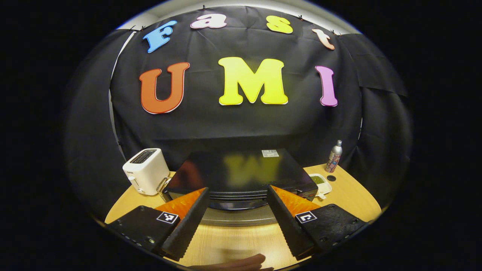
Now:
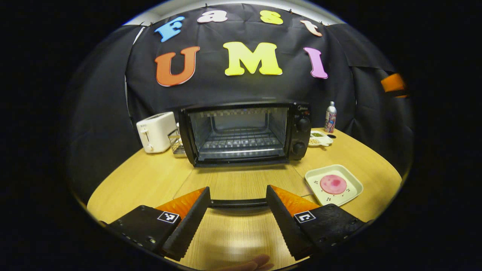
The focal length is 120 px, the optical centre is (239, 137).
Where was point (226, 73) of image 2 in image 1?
[221, 102]
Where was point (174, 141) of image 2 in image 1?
hidden
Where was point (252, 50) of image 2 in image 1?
[254, 70]
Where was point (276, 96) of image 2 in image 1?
[278, 131]
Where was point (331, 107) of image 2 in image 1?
[337, 148]
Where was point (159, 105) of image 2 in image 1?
[146, 135]
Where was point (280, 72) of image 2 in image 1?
[285, 101]
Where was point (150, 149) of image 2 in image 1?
[141, 192]
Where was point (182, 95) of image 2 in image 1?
[171, 126]
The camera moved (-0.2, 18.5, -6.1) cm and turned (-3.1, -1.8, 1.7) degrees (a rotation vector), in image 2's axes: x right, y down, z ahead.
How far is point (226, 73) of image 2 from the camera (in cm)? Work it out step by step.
Same point in image 1: (221, 102)
Lens distortion: too large to triangulate
Depth by eye ≈ 54.9 cm
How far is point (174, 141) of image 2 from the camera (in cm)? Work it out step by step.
Same point in image 1: hidden, so can't triangulate
Depth by eye ≈ 40.0 cm
